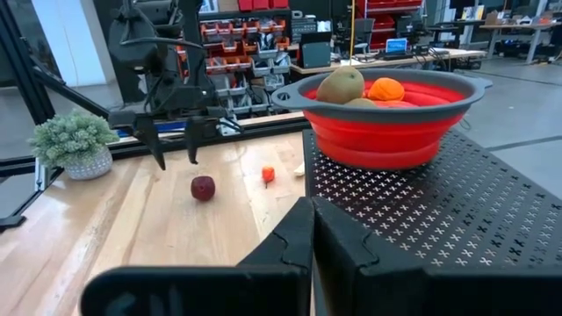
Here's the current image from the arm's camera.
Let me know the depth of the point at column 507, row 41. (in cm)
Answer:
About 544.7 cm.
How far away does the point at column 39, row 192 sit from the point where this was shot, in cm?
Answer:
About 60.0 cm.
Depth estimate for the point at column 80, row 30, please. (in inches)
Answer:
About 171.3 in.
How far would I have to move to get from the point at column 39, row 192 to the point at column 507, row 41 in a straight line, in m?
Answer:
About 7.285 m.
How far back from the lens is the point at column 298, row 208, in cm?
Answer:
About 9.2 cm.
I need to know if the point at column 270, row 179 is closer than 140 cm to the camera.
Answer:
Yes.
